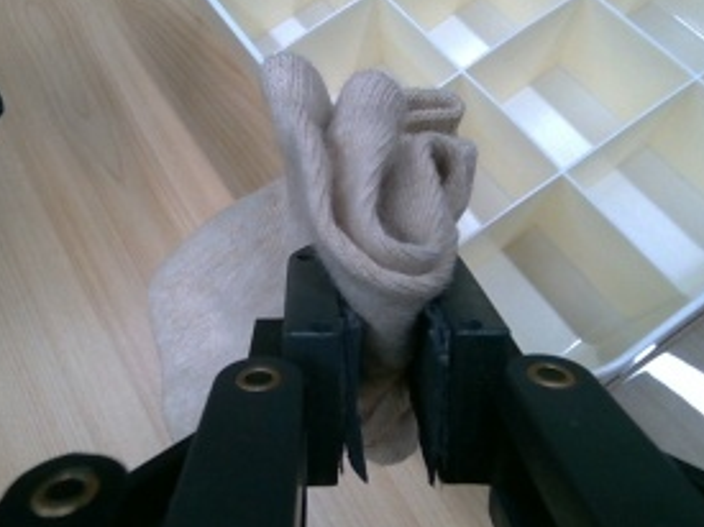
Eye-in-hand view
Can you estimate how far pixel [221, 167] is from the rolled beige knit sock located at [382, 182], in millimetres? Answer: 209
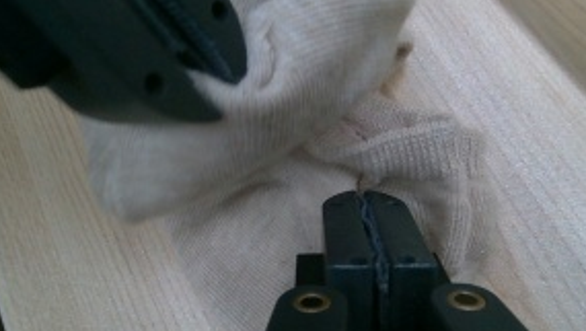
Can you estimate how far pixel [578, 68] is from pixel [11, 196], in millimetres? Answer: 169
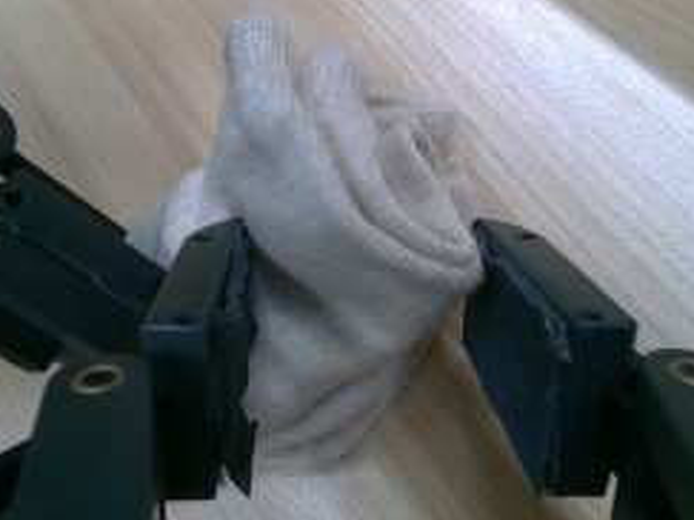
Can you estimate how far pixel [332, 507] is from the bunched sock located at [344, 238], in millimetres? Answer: 62
